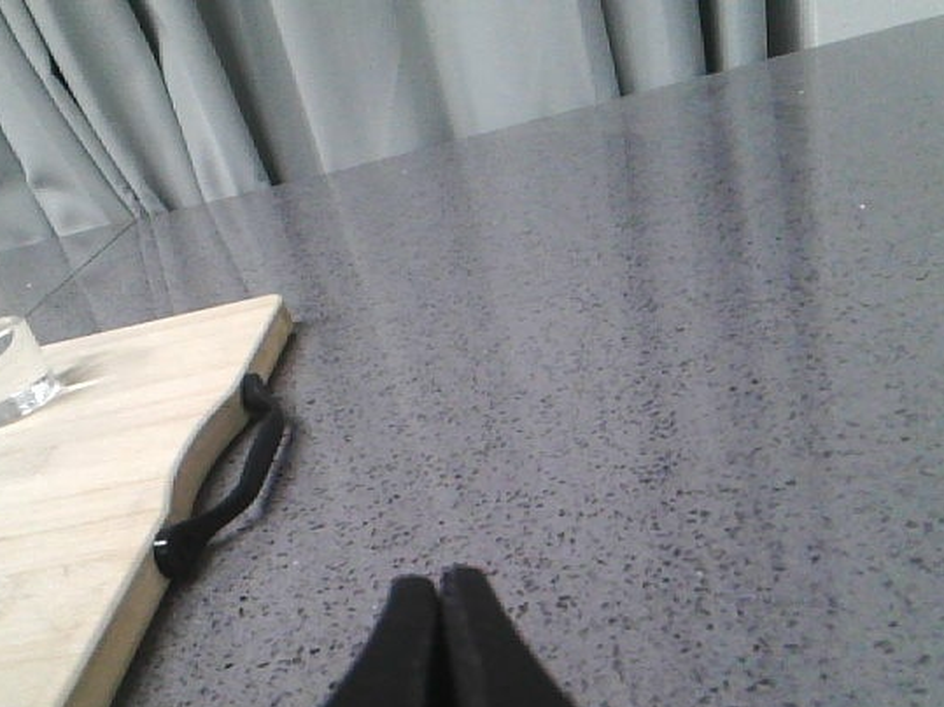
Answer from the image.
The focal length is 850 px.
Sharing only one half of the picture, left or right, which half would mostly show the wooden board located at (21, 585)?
left
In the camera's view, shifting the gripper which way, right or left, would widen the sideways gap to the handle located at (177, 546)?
right
